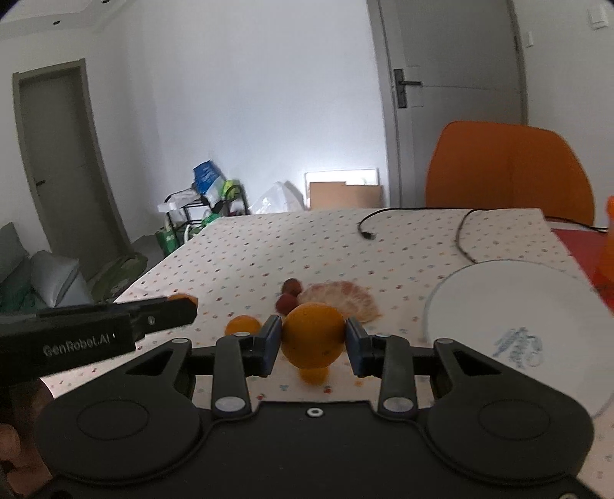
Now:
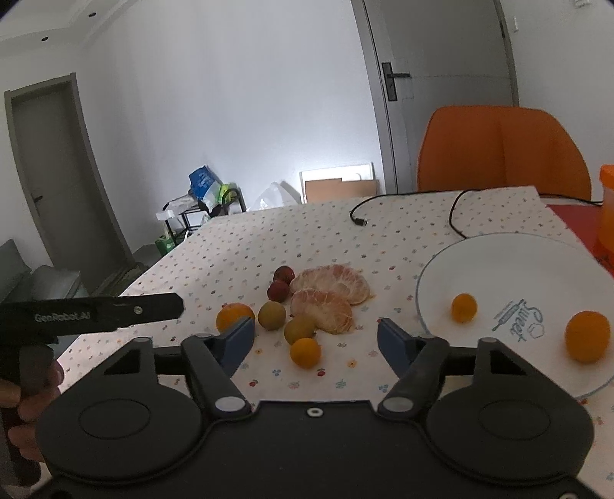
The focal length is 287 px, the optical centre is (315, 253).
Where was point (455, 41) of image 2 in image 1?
[468, 52]
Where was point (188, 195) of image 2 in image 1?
[191, 188]
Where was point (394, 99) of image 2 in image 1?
[404, 106]
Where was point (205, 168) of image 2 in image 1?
[210, 162]
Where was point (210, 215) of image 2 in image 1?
[212, 210]
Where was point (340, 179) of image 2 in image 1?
[344, 182]
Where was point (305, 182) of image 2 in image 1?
[310, 184]
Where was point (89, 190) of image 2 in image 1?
[92, 178]
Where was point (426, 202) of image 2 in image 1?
[433, 219]
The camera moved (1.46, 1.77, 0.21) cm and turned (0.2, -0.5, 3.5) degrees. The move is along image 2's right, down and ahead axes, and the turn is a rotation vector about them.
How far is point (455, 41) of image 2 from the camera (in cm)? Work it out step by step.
Same point in image 1: (468, 52)
Lens distortion: too large to triangulate
Estimated depth ~ 111.8 cm
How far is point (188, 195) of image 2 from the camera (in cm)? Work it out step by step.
Same point in image 1: (191, 188)
Lens distortion: too large to triangulate
Estimated depth ~ 193.7 cm
